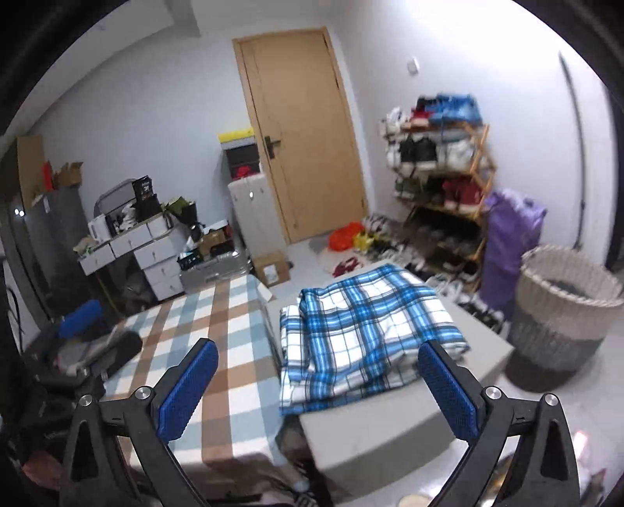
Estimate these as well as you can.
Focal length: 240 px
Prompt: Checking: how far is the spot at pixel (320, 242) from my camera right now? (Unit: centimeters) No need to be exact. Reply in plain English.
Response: Estimated at 212cm.

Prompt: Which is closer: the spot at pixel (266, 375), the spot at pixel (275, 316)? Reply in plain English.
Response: The spot at pixel (266, 375).

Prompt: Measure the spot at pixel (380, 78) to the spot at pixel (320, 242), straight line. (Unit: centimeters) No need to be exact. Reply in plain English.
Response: About 152cm apart.

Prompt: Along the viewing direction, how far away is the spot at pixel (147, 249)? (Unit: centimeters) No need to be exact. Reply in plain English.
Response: Close to 141cm.

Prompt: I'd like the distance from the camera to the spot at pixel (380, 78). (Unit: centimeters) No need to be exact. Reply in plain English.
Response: Its depth is about 138cm.

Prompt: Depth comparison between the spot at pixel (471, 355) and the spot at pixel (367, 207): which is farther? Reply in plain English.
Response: The more distant is the spot at pixel (367, 207).

